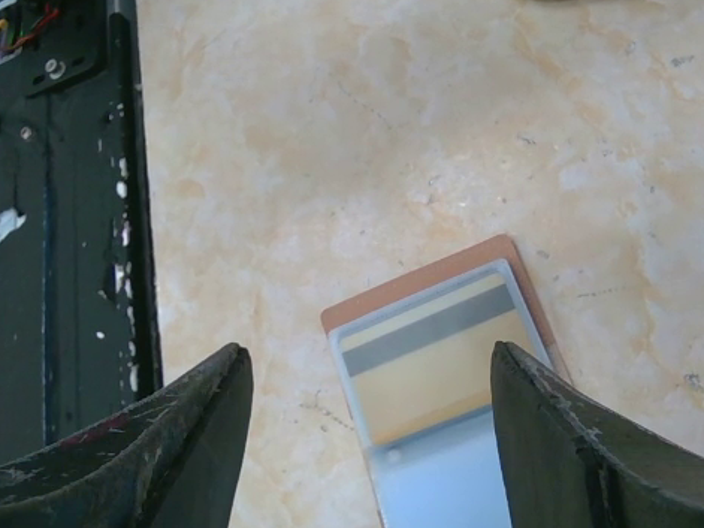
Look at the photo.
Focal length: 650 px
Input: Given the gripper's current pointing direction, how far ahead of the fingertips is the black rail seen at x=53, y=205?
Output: 22.9 centimeters
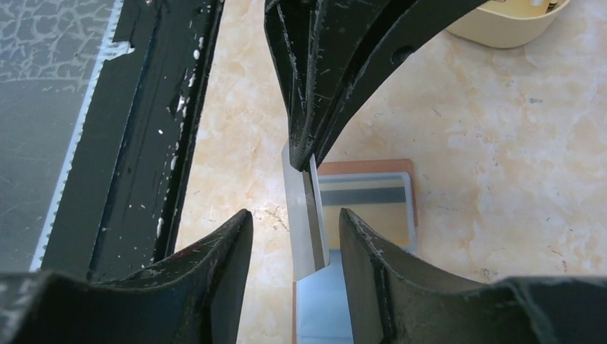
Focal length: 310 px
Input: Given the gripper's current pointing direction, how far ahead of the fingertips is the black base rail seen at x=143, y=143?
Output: 14.9 centimeters
